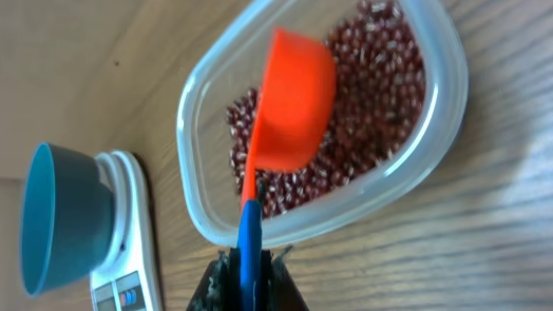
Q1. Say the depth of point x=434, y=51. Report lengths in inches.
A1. 4.5 inches.

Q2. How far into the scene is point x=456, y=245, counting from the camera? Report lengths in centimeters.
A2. 17.2 centimeters.

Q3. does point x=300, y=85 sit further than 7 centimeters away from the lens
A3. Yep.

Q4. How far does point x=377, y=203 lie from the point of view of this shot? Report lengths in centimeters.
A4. 13.1 centimeters.

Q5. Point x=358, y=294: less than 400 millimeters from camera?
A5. Yep.

